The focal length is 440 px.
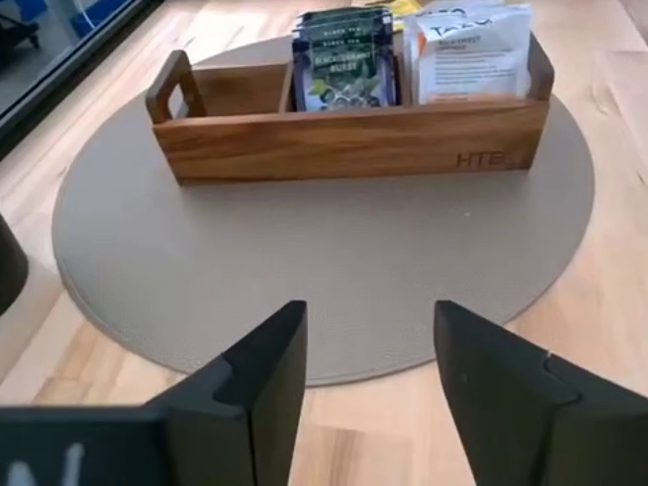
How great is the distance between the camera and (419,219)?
26.5 cm

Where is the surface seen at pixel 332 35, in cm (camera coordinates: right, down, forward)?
(0.6, -13.6, 28.7)

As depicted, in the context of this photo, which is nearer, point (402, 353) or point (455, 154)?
point (402, 353)

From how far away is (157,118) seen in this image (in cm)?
27.3

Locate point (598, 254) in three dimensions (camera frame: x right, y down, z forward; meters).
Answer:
(0.150, 0.006, 0.234)

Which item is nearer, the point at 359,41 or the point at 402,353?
the point at 402,353

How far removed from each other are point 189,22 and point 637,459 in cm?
56.8

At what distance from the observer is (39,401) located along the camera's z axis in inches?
8.32

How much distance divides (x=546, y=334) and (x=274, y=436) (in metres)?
0.178

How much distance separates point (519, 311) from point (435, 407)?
2.66 inches

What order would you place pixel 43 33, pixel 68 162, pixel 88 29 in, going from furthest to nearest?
pixel 43 33 > pixel 88 29 > pixel 68 162

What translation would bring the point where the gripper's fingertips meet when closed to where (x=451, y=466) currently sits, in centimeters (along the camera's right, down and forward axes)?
(3.9, 7.0, 6.5)

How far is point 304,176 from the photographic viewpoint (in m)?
0.295

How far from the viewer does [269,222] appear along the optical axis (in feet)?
0.904

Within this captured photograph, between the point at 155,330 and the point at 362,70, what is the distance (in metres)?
0.203

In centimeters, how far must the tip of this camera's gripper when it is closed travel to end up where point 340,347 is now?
10.9

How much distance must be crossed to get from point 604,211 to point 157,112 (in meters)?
0.276

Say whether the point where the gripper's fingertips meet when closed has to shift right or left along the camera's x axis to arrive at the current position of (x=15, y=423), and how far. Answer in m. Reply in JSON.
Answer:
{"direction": "left", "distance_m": 0.037}

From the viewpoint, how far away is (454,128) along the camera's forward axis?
263 millimetres

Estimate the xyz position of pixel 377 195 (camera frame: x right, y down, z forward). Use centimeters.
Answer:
(3.5, -3.1, 28.3)

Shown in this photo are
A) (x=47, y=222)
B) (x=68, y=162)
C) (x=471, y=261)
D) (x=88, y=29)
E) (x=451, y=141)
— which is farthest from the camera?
(x=88, y=29)

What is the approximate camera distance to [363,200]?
28.0 centimetres

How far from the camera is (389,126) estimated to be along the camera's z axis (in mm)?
264

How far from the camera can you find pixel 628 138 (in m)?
0.294

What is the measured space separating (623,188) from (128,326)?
0.988 feet

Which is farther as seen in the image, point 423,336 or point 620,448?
point 423,336

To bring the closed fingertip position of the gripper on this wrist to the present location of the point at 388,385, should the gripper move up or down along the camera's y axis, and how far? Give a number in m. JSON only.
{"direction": "down", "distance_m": 0.045}
